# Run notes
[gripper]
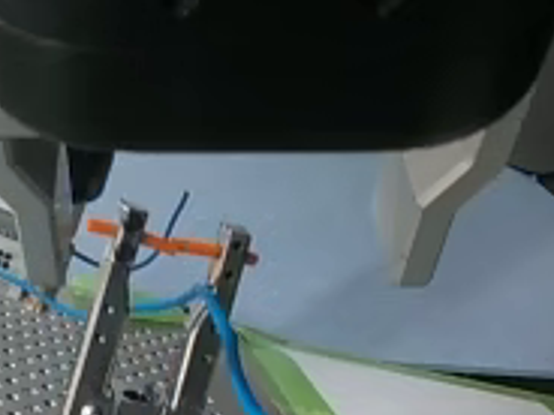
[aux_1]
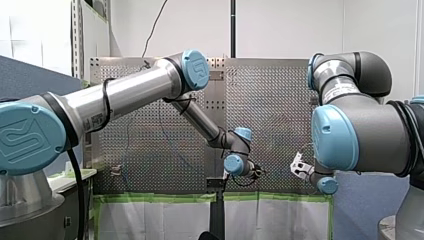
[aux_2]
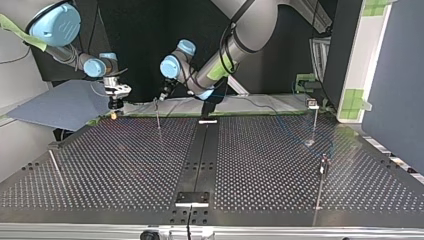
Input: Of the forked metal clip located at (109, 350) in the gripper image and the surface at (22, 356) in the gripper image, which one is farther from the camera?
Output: surface at (22, 356) in the gripper image
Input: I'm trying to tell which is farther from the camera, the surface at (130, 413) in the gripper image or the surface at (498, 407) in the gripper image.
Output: surface at (498, 407) in the gripper image
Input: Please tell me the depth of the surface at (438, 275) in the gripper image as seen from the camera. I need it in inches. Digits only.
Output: 36.5
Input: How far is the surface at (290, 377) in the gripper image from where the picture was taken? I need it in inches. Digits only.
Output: 24.9
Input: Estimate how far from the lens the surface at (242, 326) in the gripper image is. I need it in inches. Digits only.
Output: 29.1
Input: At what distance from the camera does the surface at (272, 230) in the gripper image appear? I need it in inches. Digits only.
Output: 36.1
